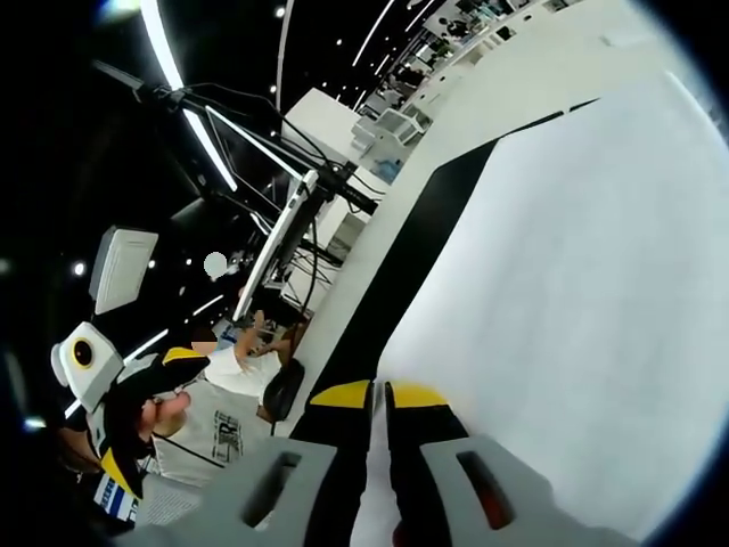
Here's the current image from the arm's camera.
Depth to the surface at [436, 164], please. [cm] 27.4 cm
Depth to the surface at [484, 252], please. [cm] 11.9 cm
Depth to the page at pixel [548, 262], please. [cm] 7.8 cm
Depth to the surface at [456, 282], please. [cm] 13.0 cm
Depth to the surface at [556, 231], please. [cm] 8.0 cm
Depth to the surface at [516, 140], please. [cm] 13.8 cm
